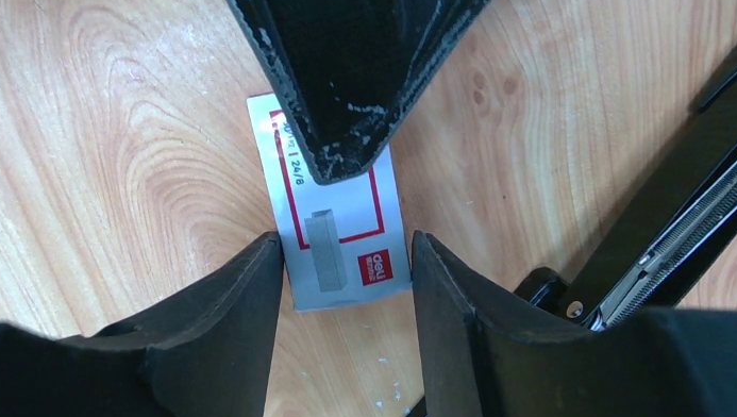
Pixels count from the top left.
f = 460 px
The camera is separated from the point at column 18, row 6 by 4.8 in.
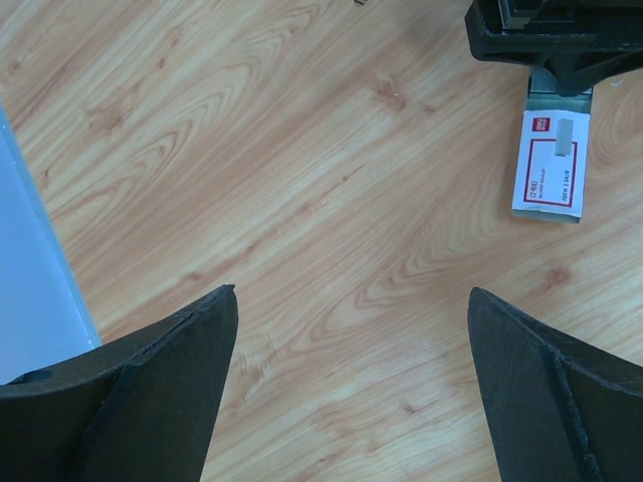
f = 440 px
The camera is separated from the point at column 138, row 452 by 3.2 in.
